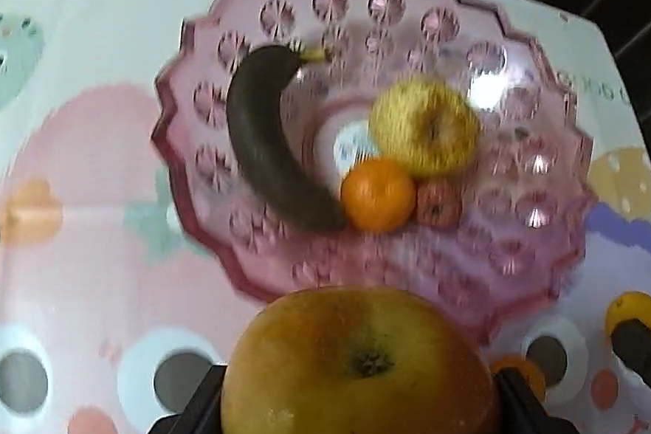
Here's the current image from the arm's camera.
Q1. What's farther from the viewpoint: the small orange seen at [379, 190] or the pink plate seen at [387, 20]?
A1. It would be the pink plate.

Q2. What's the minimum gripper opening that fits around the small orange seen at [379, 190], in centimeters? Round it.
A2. The small orange seen at [379, 190]: about 5 centimeters.

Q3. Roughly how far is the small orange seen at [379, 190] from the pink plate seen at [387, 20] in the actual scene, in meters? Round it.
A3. roughly 0.14 meters

